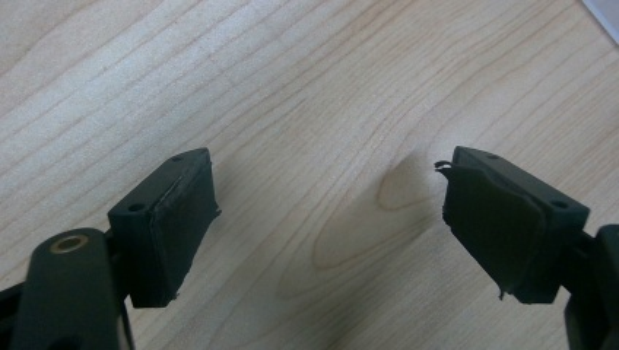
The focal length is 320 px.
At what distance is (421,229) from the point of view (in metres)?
0.11

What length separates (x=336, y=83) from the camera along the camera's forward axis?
107mm

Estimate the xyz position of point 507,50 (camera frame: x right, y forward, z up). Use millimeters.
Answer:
(71, 111, 44)

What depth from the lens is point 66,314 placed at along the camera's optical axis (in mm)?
49

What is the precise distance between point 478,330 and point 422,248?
0.04 m

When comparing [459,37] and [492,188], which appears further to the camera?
[459,37]

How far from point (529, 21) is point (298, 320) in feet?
0.44

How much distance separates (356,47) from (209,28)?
5.0 centimetres

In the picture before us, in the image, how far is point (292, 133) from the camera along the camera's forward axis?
10.6 cm

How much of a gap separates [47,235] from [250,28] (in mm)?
95

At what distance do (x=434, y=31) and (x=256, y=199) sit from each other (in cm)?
8.5

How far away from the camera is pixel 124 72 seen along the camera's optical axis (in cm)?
10.3

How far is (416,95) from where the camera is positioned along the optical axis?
4.30 inches

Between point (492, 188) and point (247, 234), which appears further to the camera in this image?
point (247, 234)

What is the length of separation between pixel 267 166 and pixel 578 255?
0.271ft

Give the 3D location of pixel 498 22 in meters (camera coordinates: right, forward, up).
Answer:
(0.068, 0.111, 0.054)

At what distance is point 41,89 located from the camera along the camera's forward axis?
0.10 metres

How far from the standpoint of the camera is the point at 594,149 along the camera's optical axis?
114 millimetres

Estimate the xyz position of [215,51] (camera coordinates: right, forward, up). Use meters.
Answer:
(-0.031, 0.105, 0.041)

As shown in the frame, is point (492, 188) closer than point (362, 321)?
Yes

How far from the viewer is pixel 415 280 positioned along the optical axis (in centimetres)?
10.9
